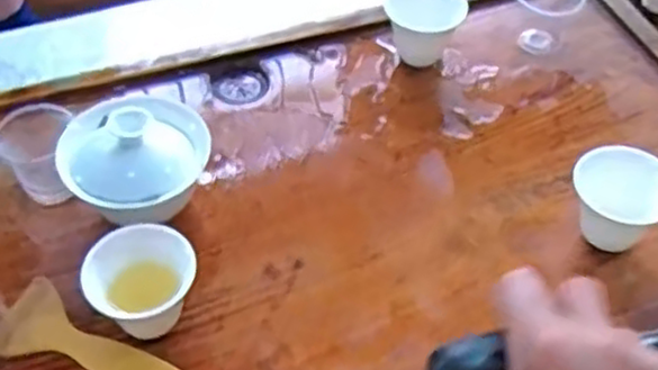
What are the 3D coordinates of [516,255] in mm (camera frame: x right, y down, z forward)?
(115, 44, 501)

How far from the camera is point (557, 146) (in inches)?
22.29

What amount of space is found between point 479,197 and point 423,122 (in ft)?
0.272

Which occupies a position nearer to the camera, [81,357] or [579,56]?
[81,357]

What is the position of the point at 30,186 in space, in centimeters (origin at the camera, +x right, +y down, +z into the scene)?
(-18.5, 0.1, 50.2)

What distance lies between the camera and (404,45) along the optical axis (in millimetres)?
607

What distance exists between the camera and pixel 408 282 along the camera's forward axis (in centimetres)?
49.0

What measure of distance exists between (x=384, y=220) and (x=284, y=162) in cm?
8.0

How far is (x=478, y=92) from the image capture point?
0.606 meters

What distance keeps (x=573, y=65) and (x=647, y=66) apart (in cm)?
5.5

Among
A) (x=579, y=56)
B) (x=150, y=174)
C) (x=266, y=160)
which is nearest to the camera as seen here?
(x=150, y=174)

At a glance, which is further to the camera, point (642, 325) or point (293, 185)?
point (293, 185)

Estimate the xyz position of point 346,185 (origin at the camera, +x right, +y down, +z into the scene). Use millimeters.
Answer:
(12, 0, 542)

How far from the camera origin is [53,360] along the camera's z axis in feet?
1.452

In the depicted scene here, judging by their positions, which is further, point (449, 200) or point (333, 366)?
point (449, 200)

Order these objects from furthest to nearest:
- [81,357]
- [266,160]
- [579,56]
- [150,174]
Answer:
1. [579,56]
2. [266,160]
3. [150,174]
4. [81,357]

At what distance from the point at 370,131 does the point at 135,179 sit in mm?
176

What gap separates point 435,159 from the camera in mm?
559

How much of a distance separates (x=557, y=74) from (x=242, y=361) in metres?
0.330

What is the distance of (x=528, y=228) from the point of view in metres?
0.515

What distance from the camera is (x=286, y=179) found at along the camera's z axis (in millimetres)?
537

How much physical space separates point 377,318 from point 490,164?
0.486ft

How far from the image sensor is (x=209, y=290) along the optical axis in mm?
472
